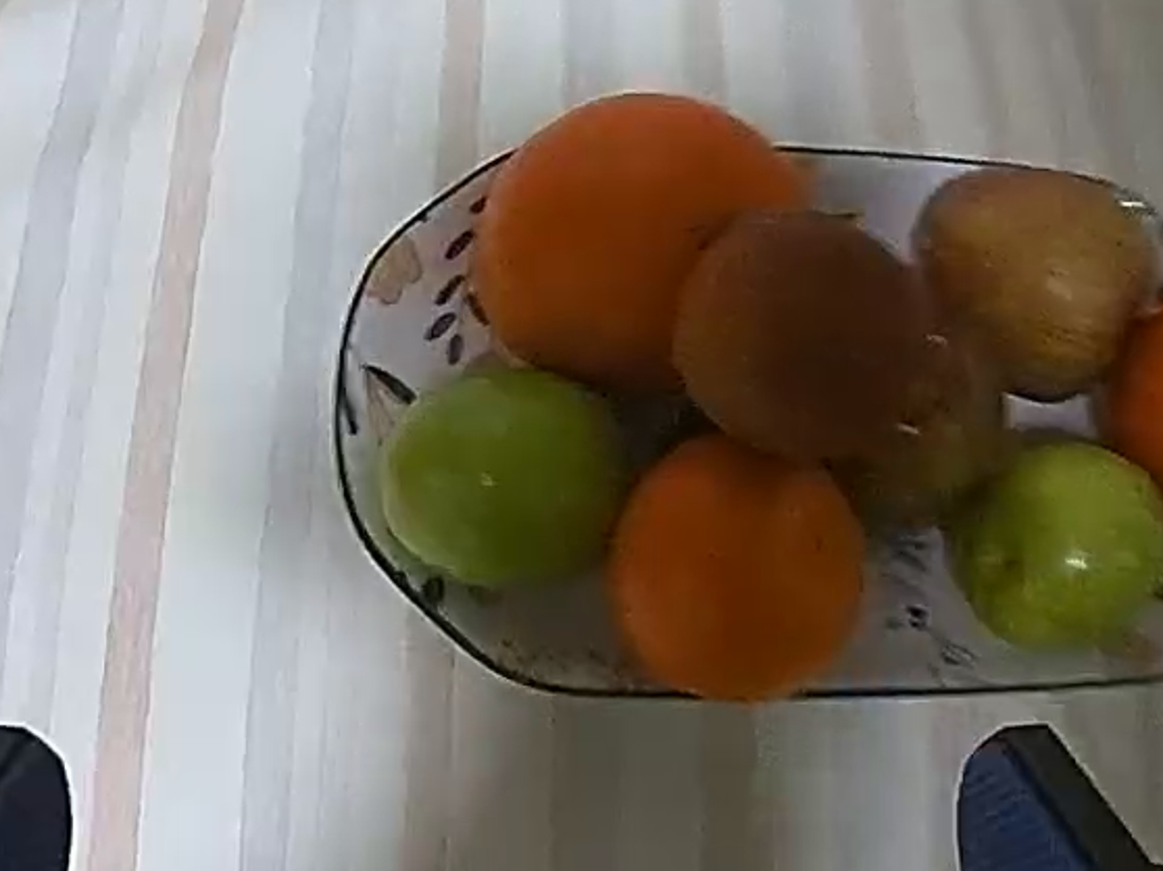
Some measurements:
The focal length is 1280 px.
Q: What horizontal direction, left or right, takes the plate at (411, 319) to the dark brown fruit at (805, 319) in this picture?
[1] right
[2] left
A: [1] right
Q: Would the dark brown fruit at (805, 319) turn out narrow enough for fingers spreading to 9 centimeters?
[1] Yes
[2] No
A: [1] Yes
